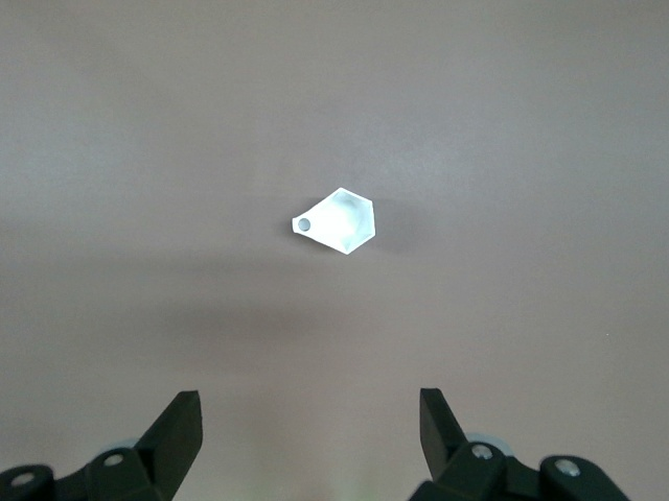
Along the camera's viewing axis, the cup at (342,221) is 0.60 m out.
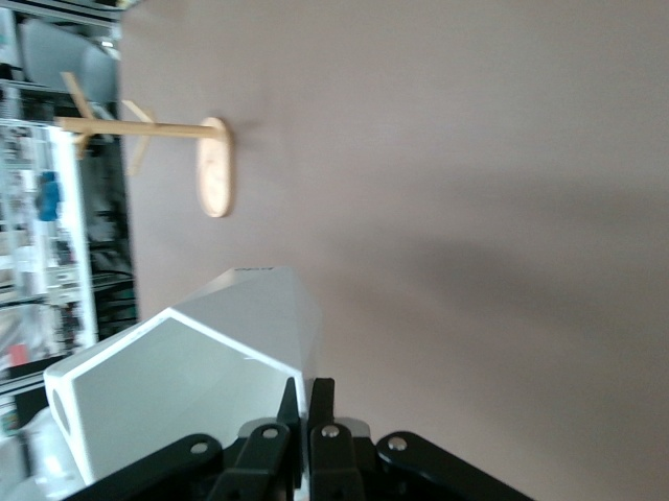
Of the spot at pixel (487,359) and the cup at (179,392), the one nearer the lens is the cup at (179,392).
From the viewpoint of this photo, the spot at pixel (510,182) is 0.42 m away.
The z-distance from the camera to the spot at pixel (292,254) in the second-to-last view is 0.63 m.
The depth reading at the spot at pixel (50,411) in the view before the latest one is 0.67 m.
